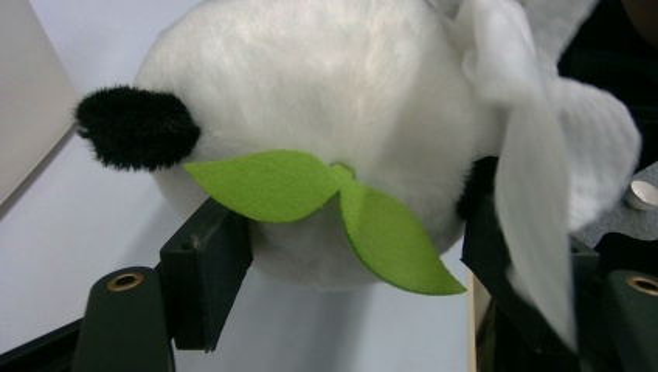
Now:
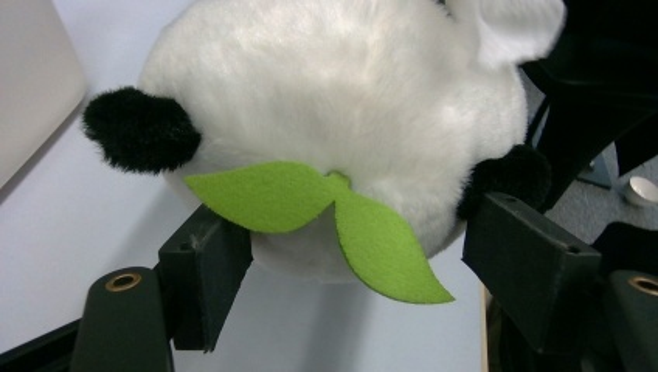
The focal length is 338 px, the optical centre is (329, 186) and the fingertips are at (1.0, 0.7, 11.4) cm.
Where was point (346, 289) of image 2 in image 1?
[344, 298]
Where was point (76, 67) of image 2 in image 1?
[68, 88]
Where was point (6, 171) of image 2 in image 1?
[7, 185]
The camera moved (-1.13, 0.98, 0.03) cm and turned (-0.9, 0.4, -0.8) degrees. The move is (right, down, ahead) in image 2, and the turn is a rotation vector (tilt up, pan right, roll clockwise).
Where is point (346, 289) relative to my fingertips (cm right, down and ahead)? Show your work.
Match in image 1: (344, 298)
Lens distortion: small
Without the rotation = (344, 298) rotated by (0.9, -0.4, 0.8) degrees = (340, 292)
Disparity in x = 340 - 346 = -6 px, too small to triangulate
Depth ≈ 20.1 cm
Right of the camera = (x - centre x) * depth / focal length = (346 - 329) * 20.1 / 338 = 1.0 cm
Down from the camera = (y - centre y) * depth / focal length = (289 - 186) * 20.1 / 338 = 6.1 cm
From the fingertips = (right, down, depth) - fingertips = (1.0, 6.1, 20.1) - (1.0, 0.7, 11.4) = (0.0, 5.4, 8.7) cm
Would closing now pinch that exact spot? no
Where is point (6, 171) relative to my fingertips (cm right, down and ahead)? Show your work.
Match in image 1: (7, 185)
Lens distortion: small
Without the rotation = (7, 185) rotated by (0.9, -0.4, 0.8) degrees = (2, 175)
Disparity in x = 2 - 6 = -4 px, too small to triangulate
Depth ≈ 19.8 cm
Right of the camera ≈ -19.1 cm
Down from the camera ≈ -0.9 cm
From the fingertips = (right, down, depth) - fingertips = (-19.1, -0.9, 19.8) - (1.0, 0.7, 11.4) = (-20.1, -1.6, 8.4) cm
Would closing now pinch that exact spot? no
